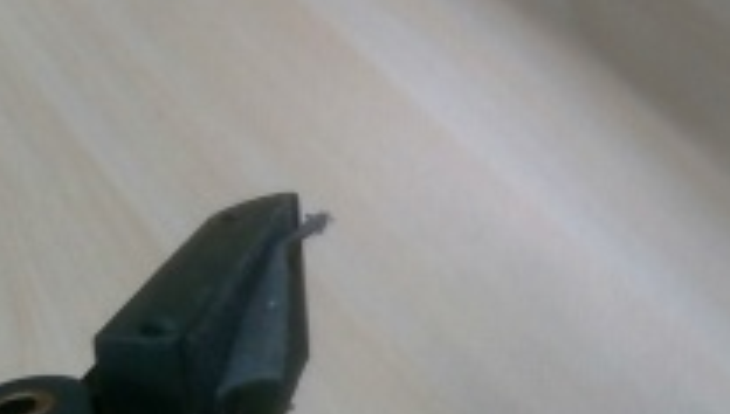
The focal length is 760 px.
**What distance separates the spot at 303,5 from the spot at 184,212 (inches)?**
About 3 in.

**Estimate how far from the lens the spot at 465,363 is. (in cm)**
About 19 cm.

